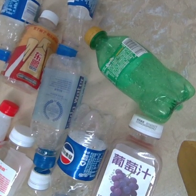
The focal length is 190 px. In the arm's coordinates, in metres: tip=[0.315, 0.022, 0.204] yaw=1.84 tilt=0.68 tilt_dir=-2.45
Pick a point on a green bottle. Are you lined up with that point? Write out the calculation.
Green bottle: pixel (141, 75)
Going straight down, the gripper lands at: (127, 122)
Gap right in the image: about 0.025 m
Gap up in the image: about 0.057 m
Image right, in the arm's axes = (cos(yaw), sin(yaw)) = (cos(1.84), sin(1.84)) = (-0.266, 0.964)
Image up, in the arm's axes = (-sin(yaw), cos(yaw)) = (-0.964, -0.266)
Move = gap right * image right + gap up * image up = 0.025 * (-0.266, 0.964) + 0.057 * (-0.964, -0.266) = (-0.062, 0.009) m
Goal = tip + move = (0.315, 0.022) + (-0.062, 0.009) = (0.253, 0.031) m
Distance to move = sqrt((-0.062)^2 + 0.009^2) = 0.063 m
Lined up (within 0.02 m)? 0.063 >= 0.02, so no
